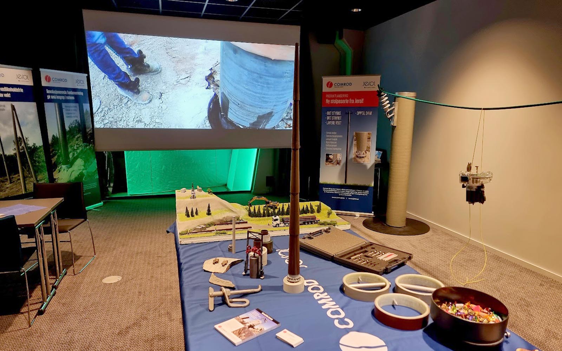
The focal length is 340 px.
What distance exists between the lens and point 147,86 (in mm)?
5023

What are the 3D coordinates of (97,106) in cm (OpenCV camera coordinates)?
(-273, -102, 501)

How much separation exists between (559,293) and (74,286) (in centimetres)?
404

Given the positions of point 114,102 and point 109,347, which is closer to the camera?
point 109,347

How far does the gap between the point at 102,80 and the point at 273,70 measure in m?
2.58

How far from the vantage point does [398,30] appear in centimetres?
493

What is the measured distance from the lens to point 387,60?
5.23 metres

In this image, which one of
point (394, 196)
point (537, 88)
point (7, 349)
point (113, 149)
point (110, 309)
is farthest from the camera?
point (113, 149)

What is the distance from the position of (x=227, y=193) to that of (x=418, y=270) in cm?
396

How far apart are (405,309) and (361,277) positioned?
9.9 inches

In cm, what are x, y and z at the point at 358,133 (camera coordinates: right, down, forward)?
(105, -57, 458)

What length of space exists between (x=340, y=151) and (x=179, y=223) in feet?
9.38

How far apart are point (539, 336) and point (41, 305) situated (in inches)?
139

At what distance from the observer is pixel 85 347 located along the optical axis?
2.10 m

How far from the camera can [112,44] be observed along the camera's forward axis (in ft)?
15.8

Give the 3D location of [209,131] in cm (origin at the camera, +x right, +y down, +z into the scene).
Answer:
(-114, -70, 535)

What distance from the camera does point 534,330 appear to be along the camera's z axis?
7.52 feet

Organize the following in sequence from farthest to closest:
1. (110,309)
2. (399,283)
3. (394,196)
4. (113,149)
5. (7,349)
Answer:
1. (113,149)
2. (394,196)
3. (110,309)
4. (7,349)
5. (399,283)

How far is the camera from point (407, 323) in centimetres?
122

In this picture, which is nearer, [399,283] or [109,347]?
[399,283]

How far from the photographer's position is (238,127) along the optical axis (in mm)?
5496

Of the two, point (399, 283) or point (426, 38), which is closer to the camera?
point (399, 283)

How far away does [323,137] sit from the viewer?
475 cm
